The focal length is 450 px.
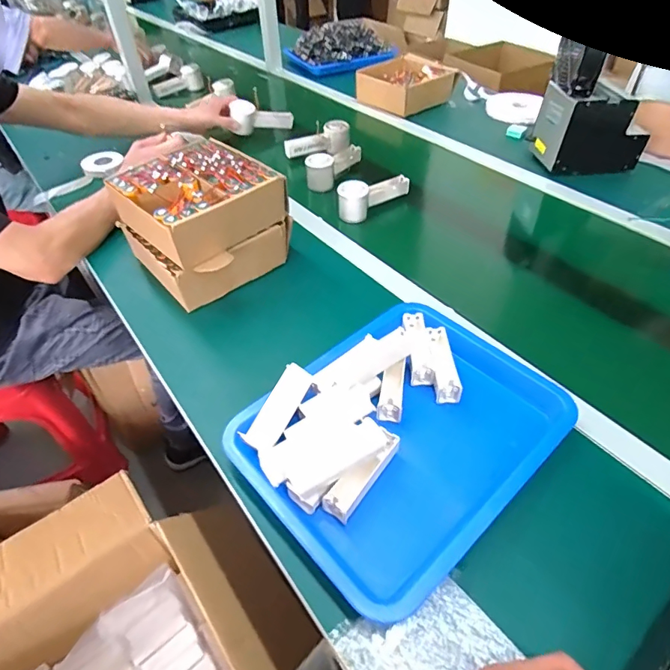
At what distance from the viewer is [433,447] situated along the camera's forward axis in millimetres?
520

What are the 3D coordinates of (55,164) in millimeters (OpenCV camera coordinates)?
(-691, -422, 1119)

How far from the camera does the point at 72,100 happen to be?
104.4 centimetres

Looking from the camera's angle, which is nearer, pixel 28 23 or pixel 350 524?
pixel 350 524

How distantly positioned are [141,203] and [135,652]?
0.805 meters

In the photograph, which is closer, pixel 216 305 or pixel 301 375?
pixel 301 375

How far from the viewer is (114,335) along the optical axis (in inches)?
37.86

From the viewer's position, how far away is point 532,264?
108.5cm

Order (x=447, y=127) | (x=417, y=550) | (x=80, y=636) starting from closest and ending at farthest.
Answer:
1. (x=417, y=550)
2. (x=80, y=636)
3. (x=447, y=127)

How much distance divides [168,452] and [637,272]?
123.1 cm

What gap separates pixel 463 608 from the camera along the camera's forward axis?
39.8 centimetres

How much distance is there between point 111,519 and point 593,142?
46.80 inches

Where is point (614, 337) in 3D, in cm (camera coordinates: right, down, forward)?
(55.9, 0.5, 90.5)

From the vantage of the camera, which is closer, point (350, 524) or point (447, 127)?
point (350, 524)

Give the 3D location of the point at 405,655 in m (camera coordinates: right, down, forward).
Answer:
(0.058, 0.267, 0.376)

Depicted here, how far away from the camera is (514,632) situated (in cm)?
40.2

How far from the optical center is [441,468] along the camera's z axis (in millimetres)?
505

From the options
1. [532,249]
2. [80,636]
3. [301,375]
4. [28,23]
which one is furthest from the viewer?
[28,23]

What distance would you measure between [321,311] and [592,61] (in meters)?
0.701

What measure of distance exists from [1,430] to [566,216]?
1697 millimetres

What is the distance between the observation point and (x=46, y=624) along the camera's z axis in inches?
30.03

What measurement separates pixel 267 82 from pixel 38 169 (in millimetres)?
855

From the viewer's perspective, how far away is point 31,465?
4.325ft
